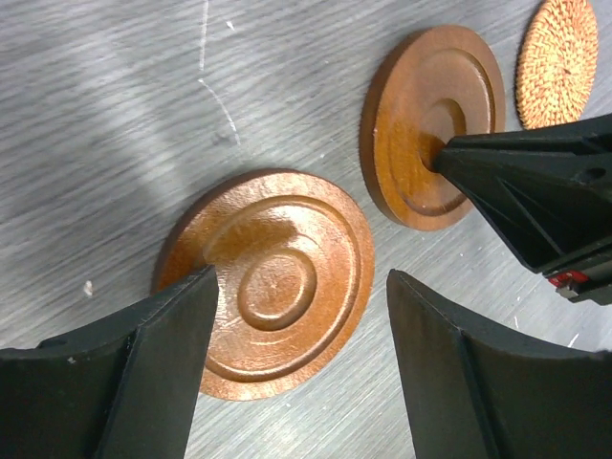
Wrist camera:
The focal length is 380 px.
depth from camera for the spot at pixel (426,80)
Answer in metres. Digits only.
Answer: 0.190
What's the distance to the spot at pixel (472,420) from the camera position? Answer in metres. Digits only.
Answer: 0.073
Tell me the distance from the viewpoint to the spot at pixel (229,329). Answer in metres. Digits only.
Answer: 0.163
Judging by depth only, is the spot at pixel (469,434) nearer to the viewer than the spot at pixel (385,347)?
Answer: yes
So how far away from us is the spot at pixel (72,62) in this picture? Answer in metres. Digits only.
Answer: 0.117
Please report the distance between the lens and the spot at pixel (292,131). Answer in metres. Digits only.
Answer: 0.165
